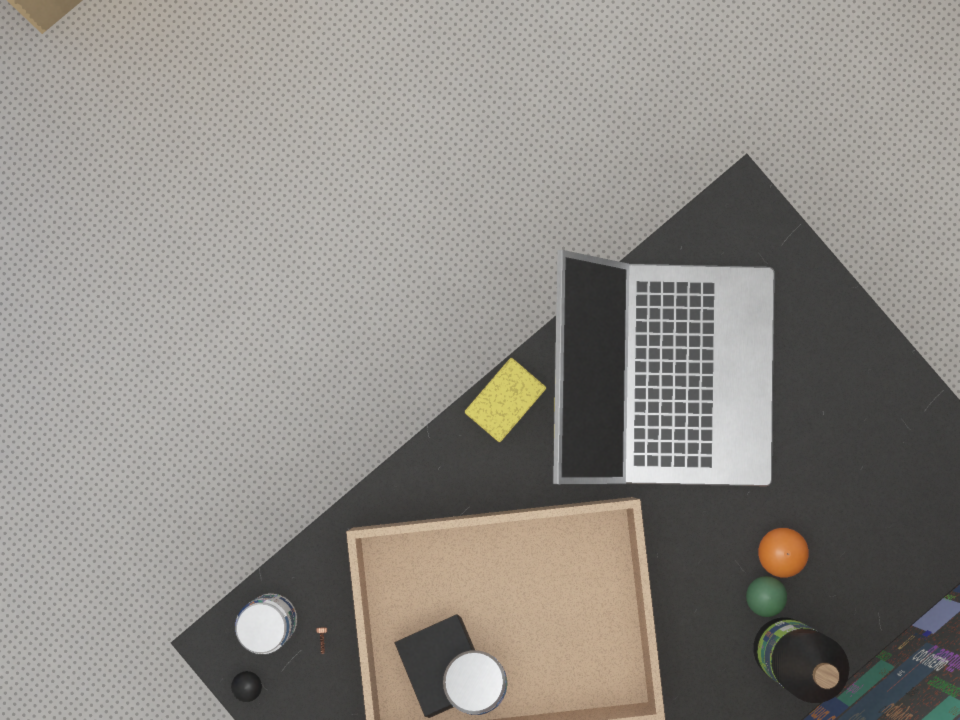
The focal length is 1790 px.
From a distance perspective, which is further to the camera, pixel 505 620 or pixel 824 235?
pixel 824 235

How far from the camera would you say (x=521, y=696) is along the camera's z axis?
2528 millimetres

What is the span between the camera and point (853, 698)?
101.80 inches

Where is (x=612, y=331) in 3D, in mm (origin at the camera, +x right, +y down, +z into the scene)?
(185, -40, 2504)

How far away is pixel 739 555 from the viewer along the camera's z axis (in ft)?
8.34

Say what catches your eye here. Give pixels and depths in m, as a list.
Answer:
- sponge (505, 400): 2.519 m
- ball (246, 686): 2.489 m

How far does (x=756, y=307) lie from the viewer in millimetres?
2547

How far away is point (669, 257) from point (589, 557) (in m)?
0.44

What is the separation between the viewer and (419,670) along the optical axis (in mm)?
2460

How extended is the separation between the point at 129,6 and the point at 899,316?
4.916 ft

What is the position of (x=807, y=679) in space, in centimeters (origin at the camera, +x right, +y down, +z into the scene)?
(41.3, 40.3, 225.7)

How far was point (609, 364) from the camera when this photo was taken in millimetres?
2496

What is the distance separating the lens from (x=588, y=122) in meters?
3.23

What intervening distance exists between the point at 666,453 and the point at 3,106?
4.752 ft

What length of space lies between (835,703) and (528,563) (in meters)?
0.51

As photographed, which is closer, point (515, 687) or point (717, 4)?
point (515, 687)

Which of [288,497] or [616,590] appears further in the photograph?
[288,497]

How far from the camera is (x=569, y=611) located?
253.4 cm
